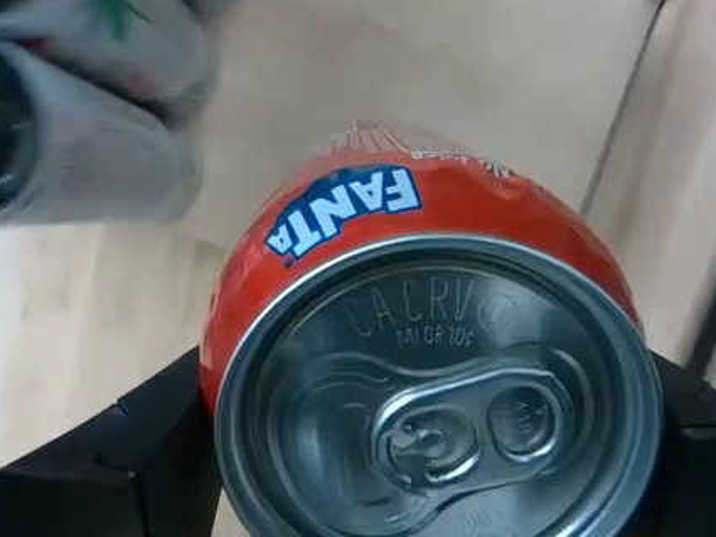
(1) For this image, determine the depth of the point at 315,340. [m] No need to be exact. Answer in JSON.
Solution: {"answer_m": 0.07}
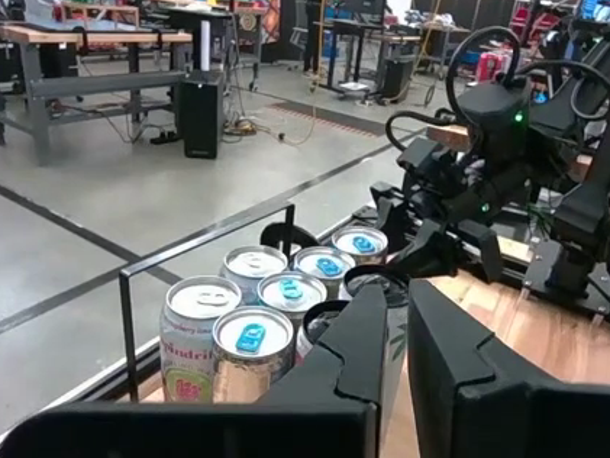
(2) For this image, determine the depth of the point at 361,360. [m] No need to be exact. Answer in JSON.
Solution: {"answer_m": 0.07}
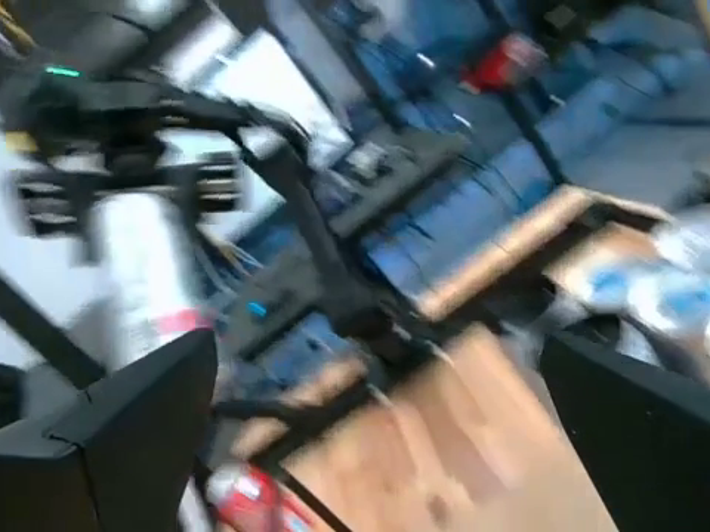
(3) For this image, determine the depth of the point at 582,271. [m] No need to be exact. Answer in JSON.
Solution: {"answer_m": 0.65}
